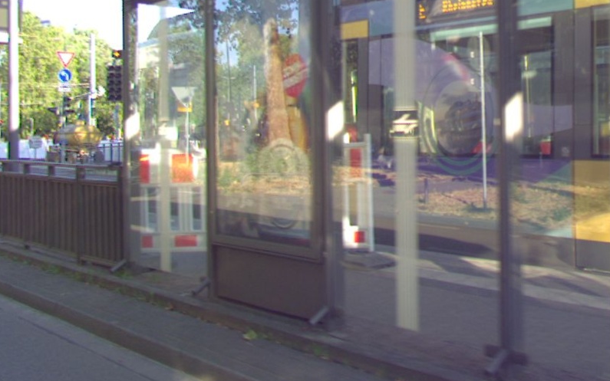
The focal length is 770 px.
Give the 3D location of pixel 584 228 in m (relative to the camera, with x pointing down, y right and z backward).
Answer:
(0.32, 2.31, -6.11)

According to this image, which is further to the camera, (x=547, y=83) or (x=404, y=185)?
(x=547, y=83)

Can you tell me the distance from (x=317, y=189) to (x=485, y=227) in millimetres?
2860

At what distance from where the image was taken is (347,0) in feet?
15.3

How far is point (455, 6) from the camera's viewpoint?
23.6 ft

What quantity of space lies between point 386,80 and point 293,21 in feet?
3.24

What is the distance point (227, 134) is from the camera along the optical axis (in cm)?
552

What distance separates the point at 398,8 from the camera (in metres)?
4.03

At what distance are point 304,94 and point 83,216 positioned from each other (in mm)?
3502

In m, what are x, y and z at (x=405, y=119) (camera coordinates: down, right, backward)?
(-0.37, 0.54, -4.05)

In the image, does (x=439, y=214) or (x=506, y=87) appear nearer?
(x=506, y=87)

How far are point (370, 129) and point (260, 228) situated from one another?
567 cm

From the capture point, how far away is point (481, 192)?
23.0 feet

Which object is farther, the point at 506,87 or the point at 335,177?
the point at 335,177

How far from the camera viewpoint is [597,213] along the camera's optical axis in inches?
237

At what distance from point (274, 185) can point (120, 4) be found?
2.55 meters

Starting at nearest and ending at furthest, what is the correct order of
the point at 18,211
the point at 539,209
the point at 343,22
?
1. the point at 343,22
2. the point at 539,209
3. the point at 18,211

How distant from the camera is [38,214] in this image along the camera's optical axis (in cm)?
833

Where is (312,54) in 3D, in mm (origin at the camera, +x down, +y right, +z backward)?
(-804, 55, -4673)

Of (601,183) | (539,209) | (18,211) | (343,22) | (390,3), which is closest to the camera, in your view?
(390,3)

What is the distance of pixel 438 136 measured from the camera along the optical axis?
739 centimetres

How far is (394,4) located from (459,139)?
339 cm

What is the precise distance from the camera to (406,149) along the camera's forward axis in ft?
13.3
